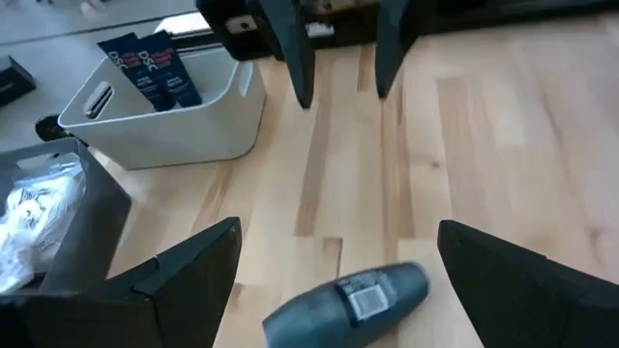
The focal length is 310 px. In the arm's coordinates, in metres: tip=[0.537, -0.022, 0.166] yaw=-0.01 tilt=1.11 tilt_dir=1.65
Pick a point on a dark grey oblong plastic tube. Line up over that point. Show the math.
Dark grey oblong plastic tube: pixel (308, 324)
Spot straight below the gripper: (360, 328)
Error right in the picture ≈ -0.030 m
Error up in the picture ≈ 0.002 m
Picture right, in the arm's axes = (cos(yaw), sin(yaw)) = (cos(-0.01), sin(-0.01)) = (1.000, -0.010)
Picture up, in the arm's axes = (-sin(yaw), cos(yaw)) = (0.010, 1.000)
Move = error right · picture right + error up · picture up = -0.030 · (1.000, -0.010) + 0.002 · (0.010, 1.000) = (-0.030, 0.002) m
New position = tip + move = (0.537, -0.022) + (-0.030, 0.002) = (0.507, -0.020) m
Length of the move = √((-0.030)² + 0.002²) = 0.030 m
Lined up before the move (within 0.02 m)? 0.030 ≥ 0.02, so no
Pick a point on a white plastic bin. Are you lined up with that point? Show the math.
White plastic bin: pixel (207, 131)
Spot straight below the gripper: (360, 328)
Error right in the picture ≈ -0.128 m
Error up in the picture ≈ 0.179 m
Picture right, in the arm's axes = (cos(yaw), sin(yaw)) = (cos(-0.01), sin(-0.01)) = (1.000, -0.010)
Picture up, in the arm's axes = (-sin(yaw), cos(yaw)) = (0.010, 1.000)
Move = error right · picture right + error up · picture up = -0.128 · (1.000, -0.010) + 0.179 · (0.010, 1.000) = (-0.126, 0.180) m
New position = tip + move = (0.537, -0.022) + (-0.126, 0.180) = (0.411, 0.158) m
Length of the move = √((-0.126)² + 0.180²) = 0.220 m
Lined up (within 0.02 m)? 0.220 ≥ 0.02, so no
